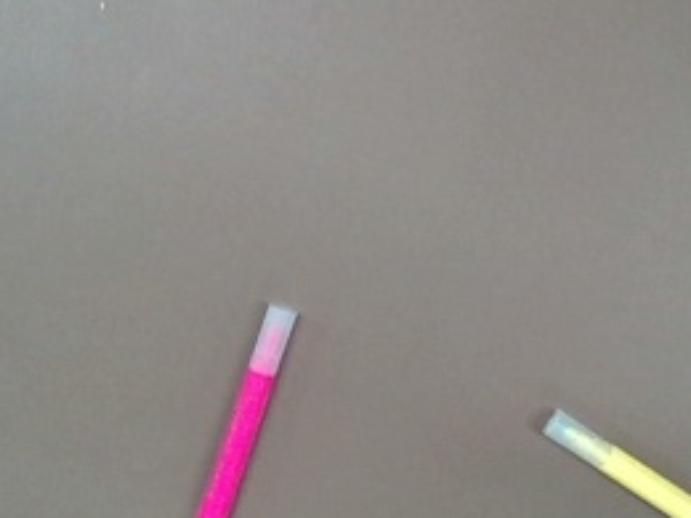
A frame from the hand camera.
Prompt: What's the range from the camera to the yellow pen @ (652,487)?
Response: 21.6 inches

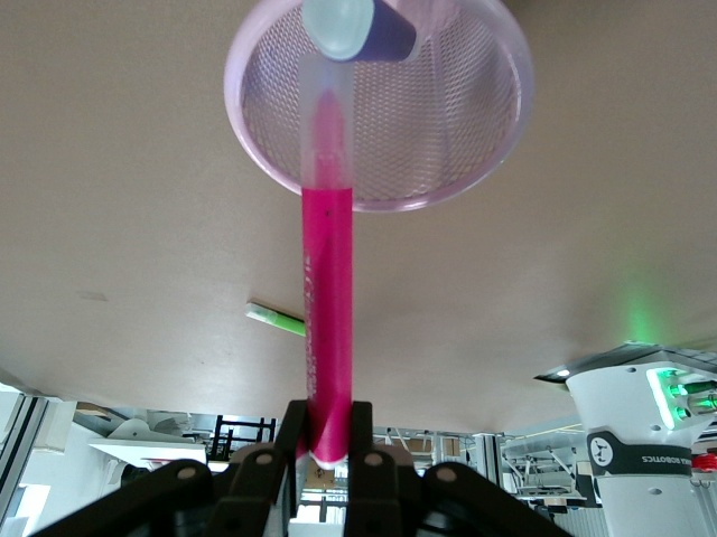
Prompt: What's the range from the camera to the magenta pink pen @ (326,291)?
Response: 4.9 inches

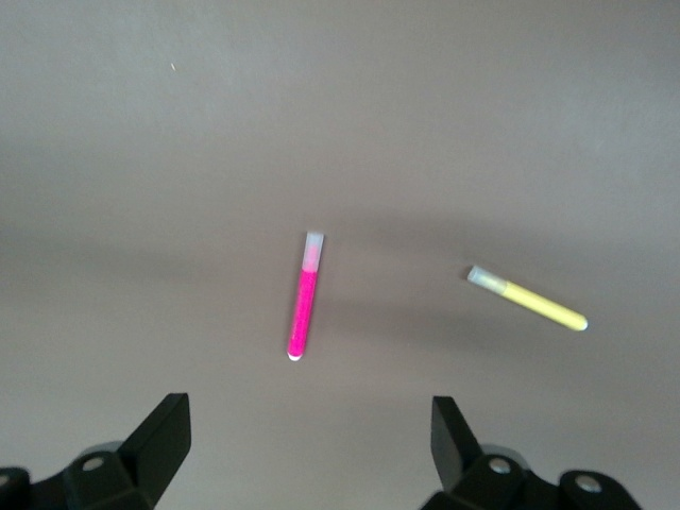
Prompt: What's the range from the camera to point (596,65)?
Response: 13.8 inches

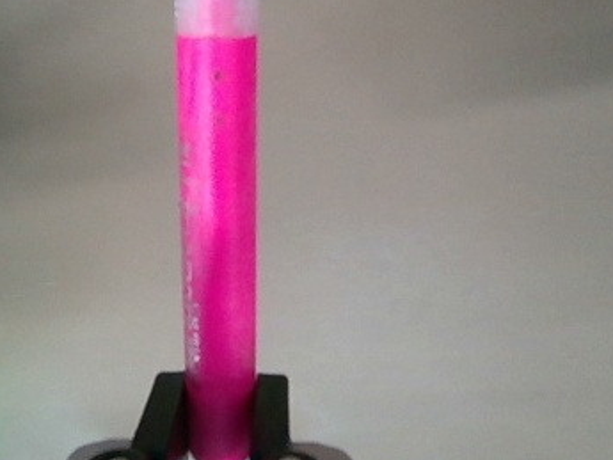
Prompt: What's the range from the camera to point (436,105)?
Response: 12.8 inches

